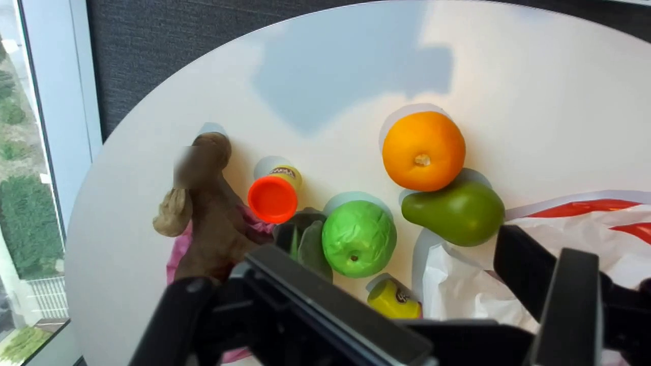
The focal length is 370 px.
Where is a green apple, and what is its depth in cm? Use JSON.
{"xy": [358, 238], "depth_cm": 36.5}
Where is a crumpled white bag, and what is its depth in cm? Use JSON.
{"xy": [465, 284], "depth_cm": 39.0}
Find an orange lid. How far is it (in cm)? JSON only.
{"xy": [273, 199], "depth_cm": 38.4}
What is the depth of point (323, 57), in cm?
36.7
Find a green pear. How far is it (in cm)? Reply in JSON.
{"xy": [461, 214], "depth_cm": 35.0}
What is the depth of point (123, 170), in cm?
45.9
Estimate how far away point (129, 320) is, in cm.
57.0
